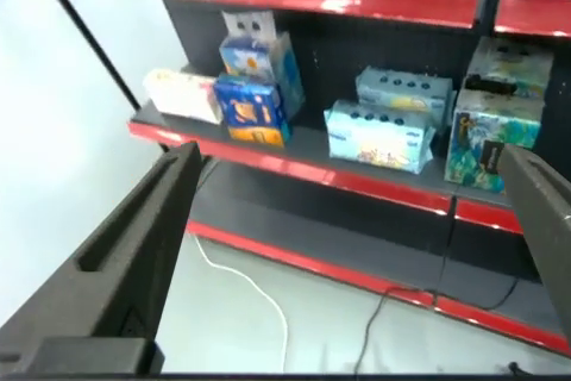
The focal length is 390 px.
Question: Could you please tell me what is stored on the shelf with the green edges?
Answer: The shelf edges are actually red, not green, and colorful packs and boxes sit on the shelf.

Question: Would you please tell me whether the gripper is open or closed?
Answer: The gripper is open, with its two jaws spread wide apart.

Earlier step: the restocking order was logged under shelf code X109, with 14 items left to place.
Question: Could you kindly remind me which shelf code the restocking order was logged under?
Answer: The restocking order was logged under shelf code X109.

Question: Set the gripper width for the blue packs at pixel (384, 131): how wide is it?
Answer: Side to side, the width of the blue packs at pixel (384, 131) is about 4.1 in.

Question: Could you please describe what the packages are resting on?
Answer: They are resting on a dark shelf of a display rack.

